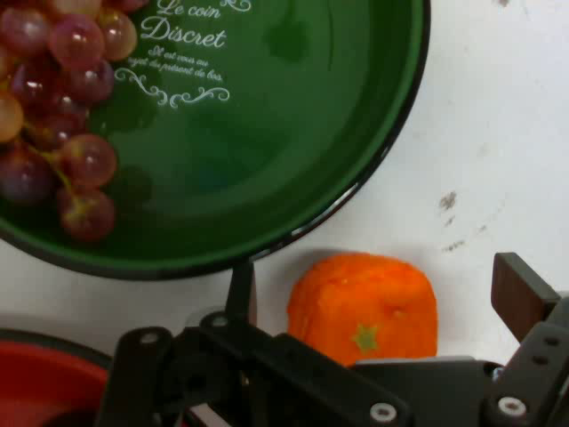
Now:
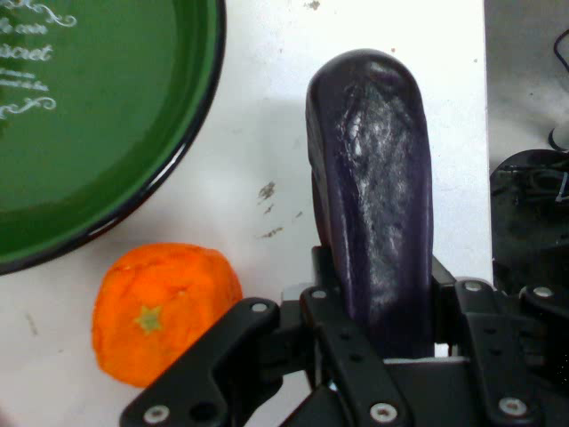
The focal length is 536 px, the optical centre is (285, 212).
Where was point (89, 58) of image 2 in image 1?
[265, 47]
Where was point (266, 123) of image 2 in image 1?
[448, 127]
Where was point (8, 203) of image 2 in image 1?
[181, 198]
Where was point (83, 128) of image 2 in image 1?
[258, 123]
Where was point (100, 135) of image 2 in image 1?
[276, 131]
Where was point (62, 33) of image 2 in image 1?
[237, 18]
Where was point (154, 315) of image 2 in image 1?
[370, 334]
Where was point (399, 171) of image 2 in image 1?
out of view
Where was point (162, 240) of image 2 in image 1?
[336, 247]
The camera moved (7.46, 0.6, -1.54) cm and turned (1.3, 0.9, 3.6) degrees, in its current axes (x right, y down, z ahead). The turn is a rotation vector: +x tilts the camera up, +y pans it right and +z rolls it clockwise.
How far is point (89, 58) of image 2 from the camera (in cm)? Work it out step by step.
In image 1: (265, 47)
Lens distortion: small
Without the rotation = (265, 47) rotated by (-1.3, -0.9, -3.6) degrees = (247, 62)
Parallax in x = 247 - 89 = 158 px
Pixels from centre = 247 - 285 = -38 px
Depth = (focal length * move right - pixels from centre * move ahead) / parallax = (536 * 7.46 - (-38) * (-1.54)) / 158 = (3998.56 - 58.52) / 158 = 3940.04 / 158 = 24.9 cm
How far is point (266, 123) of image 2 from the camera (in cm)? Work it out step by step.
In image 1: (448, 127)
Lens distortion: small
Without the rotation = (448, 127) rotated by (-1.3, -0.9, -3.6) degrees = (433, 130)
Parallax in x = 433 - 266 = 167 px
Pixels from centre = 433 - 285 = 148 px
Depth = (focal length * move right - pixels from centre * move ahead) / parallax = (536 * 7.46 - 148 * (-1.54)) / 167 = (3998.56 - (-227.92)) / 167 = 4226.48 / 167 = 25.3 cm
